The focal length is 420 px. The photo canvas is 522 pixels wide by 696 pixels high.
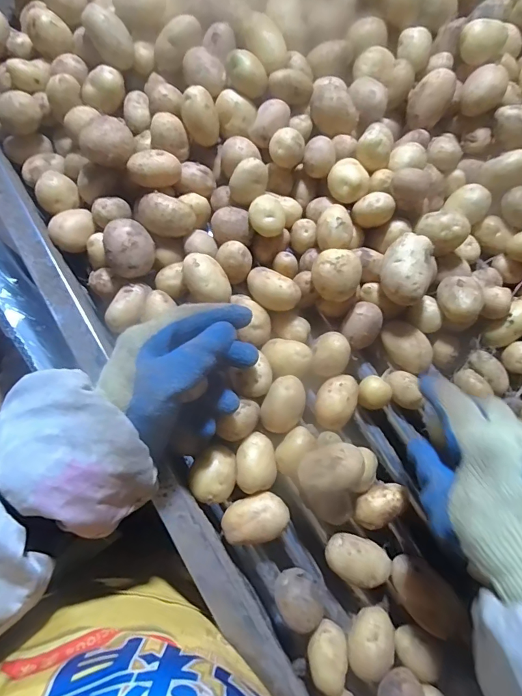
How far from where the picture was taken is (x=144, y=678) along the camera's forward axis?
223 mm

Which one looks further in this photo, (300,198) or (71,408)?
(300,198)

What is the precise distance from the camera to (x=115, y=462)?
0.903 feet

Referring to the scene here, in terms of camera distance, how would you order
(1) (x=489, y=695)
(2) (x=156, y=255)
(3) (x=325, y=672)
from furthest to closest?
(2) (x=156, y=255)
(3) (x=325, y=672)
(1) (x=489, y=695)

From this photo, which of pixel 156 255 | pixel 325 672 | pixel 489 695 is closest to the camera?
pixel 489 695

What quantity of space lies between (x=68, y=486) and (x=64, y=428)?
0.119 feet

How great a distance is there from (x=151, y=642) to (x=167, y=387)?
0.16 meters

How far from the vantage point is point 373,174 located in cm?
42.5

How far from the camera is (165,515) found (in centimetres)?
34.1

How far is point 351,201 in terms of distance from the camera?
0.42 metres

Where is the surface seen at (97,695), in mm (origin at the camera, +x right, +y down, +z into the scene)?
(-83, 176, 211)

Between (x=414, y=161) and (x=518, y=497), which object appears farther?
(x=414, y=161)

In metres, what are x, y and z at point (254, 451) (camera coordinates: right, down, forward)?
(-0.006, 0.092, 0.373)

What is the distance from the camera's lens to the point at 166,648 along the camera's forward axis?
254 mm

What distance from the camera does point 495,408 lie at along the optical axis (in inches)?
12.18

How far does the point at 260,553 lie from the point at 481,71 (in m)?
0.53

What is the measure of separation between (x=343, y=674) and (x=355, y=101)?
1.741 ft

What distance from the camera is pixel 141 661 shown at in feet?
0.77

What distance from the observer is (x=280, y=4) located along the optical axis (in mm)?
484

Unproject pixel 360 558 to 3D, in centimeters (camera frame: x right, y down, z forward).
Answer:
(8.5, 17.9, 35.6)

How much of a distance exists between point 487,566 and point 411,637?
0.15 m

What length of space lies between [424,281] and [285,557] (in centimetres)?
28.4

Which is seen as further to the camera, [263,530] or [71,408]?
[263,530]
